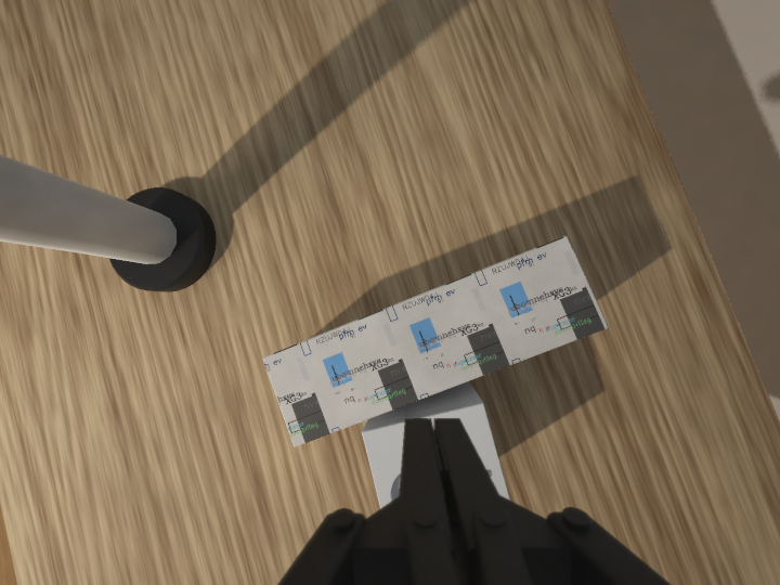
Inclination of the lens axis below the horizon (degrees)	84
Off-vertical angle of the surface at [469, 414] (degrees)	90
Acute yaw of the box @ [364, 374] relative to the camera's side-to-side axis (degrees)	22
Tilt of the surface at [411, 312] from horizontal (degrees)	0
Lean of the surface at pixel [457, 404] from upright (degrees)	1
